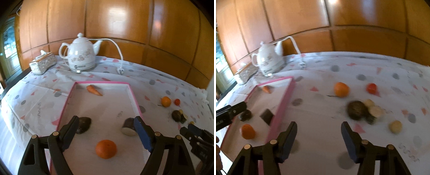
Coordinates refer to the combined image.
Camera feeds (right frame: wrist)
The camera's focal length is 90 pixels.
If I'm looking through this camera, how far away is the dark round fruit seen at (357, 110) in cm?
About 17.4 centimeters from the camera.
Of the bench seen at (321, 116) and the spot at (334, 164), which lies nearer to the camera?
Closer: the spot at (334, 164)
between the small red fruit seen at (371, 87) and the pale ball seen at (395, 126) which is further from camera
That's the small red fruit.
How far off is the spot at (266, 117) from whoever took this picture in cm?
It's about 17.0 centimeters away.
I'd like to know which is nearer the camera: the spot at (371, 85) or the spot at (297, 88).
It looks like the spot at (371, 85) is nearer.
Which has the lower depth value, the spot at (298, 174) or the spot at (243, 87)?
Should be the spot at (298, 174).
